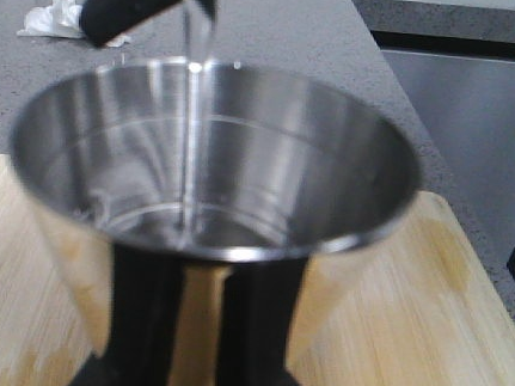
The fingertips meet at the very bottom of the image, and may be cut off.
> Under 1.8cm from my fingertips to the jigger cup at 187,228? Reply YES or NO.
NO.
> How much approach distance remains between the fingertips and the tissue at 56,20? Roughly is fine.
About 42cm.
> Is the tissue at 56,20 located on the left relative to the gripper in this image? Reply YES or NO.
YES.
